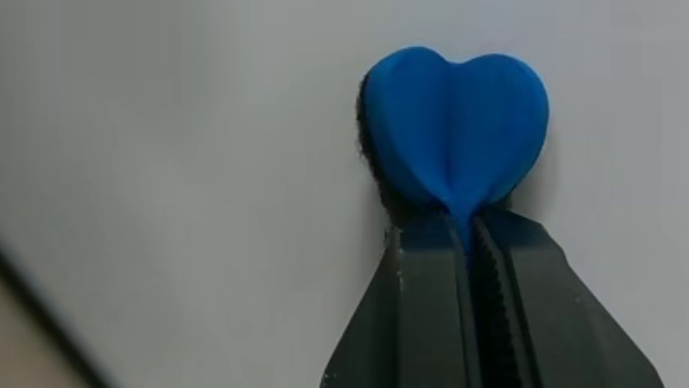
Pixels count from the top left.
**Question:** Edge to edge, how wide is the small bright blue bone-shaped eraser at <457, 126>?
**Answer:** About 0.028 m across.

